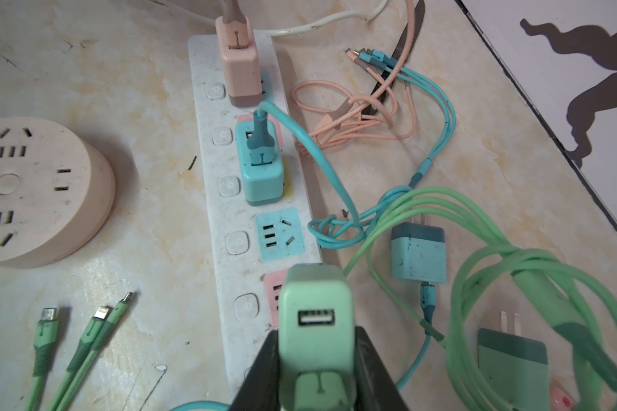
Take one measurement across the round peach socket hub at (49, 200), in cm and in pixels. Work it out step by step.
True size ~ 9.9 cm
Opposite edges: (49, 120), (49, 263)
Size in the image = 263 - 120 = 143 px
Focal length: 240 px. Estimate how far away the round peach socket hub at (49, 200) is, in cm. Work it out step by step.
Distance from the camera = focal length * true size / size in the image = 240 * 9.9 / 143 = 16.6 cm
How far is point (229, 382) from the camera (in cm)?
15.4
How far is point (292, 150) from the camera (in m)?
0.206
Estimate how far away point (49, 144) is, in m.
0.175
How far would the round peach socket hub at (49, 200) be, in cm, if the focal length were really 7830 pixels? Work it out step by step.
Distance from the camera = focal length * true size / size in the image = 7830 * 9.9 / 143 = 542.1 cm
